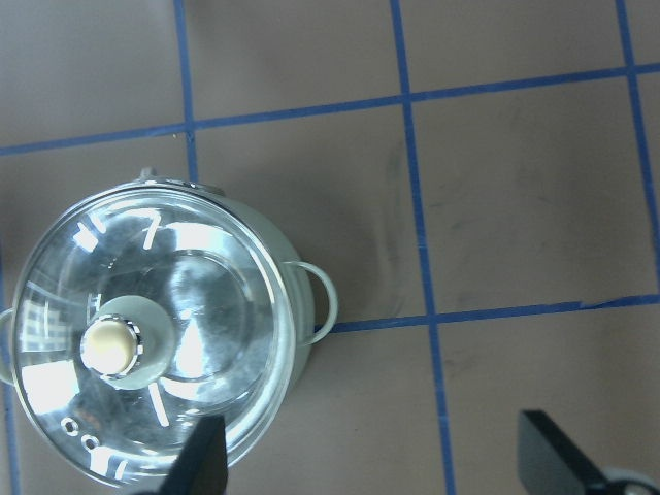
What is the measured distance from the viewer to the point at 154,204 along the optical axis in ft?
1.343

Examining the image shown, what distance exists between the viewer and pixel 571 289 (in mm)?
492

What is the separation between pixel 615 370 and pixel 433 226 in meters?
0.236

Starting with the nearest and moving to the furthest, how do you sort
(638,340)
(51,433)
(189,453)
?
(189,453), (51,433), (638,340)

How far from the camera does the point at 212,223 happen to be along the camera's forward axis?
408 millimetres

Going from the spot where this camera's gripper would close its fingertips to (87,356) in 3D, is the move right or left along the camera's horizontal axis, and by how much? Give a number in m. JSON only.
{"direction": "left", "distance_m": 0.177}

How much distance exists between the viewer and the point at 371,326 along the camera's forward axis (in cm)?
50.6

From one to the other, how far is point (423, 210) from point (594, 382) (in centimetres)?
24.7

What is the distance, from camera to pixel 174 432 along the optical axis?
406mm

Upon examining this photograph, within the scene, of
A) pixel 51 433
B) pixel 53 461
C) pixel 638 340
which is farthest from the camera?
pixel 53 461

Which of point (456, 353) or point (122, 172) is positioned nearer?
point (456, 353)

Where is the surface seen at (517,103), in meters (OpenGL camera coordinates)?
(0.191, 0.149, -0.503)

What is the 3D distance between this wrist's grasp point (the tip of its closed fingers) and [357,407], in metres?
0.362

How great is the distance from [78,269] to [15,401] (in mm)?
229

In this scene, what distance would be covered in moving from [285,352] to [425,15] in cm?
38.3

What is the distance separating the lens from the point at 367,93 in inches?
20.27

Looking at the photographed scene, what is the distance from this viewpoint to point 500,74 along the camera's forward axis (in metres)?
0.505

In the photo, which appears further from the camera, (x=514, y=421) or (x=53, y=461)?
(x=53, y=461)

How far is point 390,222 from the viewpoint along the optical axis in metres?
0.508

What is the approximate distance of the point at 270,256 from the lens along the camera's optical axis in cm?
38.8

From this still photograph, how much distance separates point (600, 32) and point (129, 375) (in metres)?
0.554

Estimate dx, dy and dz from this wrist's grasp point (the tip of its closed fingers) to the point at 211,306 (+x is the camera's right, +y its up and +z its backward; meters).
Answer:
(-0.122, 0.004, -0.267)

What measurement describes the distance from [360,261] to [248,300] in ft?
0.464

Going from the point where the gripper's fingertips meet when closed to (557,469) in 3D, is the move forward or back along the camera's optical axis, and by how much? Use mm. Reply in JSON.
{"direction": "back", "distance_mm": 41}

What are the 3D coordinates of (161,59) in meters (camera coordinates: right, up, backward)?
(-0.196, 0.208, -0.533)

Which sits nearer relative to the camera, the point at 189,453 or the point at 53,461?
the point at 189,453

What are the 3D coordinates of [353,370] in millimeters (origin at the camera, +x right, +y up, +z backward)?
(18, -134, -506)
